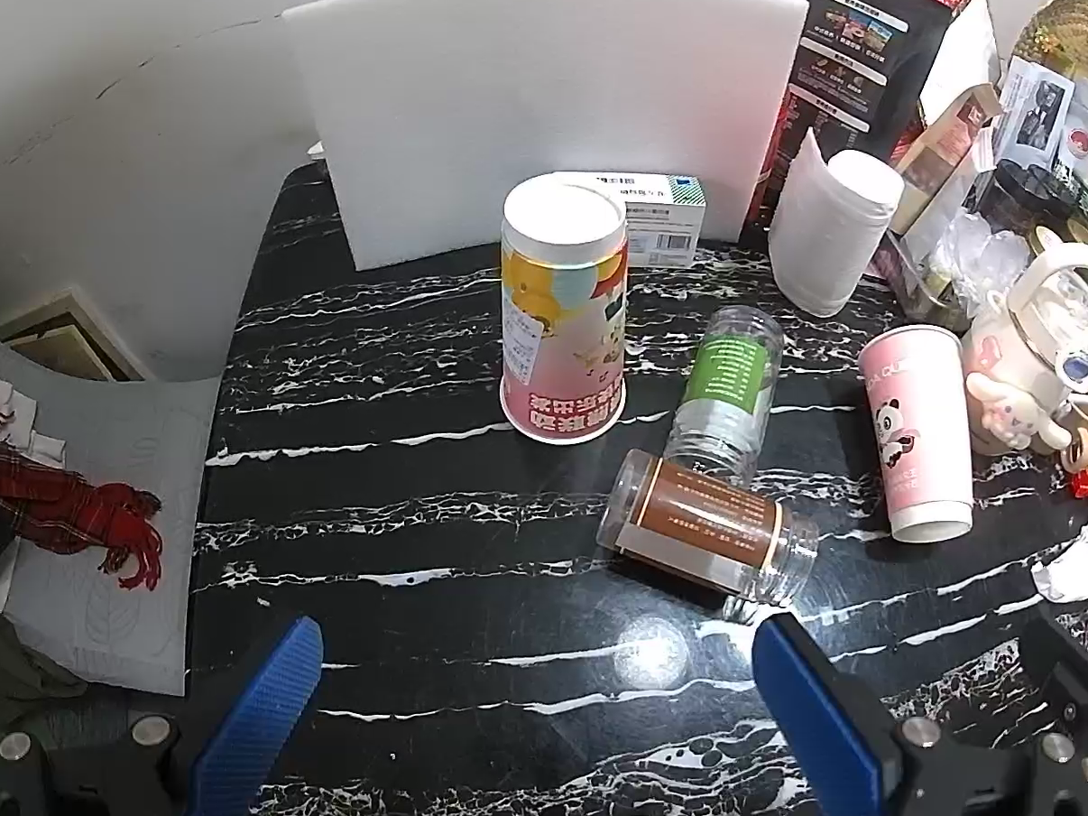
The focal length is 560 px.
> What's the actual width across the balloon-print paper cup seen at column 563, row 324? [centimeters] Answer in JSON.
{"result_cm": 6.8}
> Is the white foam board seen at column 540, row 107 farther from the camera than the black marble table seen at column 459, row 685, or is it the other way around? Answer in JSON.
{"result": "white foam board"}
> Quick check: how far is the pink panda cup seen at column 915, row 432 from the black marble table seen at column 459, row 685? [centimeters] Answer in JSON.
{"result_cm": 33.4}
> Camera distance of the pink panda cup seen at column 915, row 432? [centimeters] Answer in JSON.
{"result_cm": 30.8}
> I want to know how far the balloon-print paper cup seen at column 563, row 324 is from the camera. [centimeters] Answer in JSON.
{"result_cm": 28.5}
